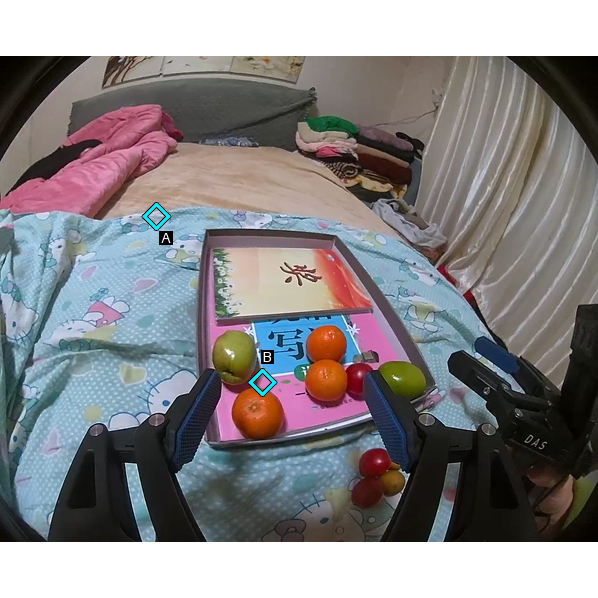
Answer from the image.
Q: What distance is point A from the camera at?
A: approx. 0.34 m
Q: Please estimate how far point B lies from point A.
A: approx. 0.36 m
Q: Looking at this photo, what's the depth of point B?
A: approx. 0.20 m
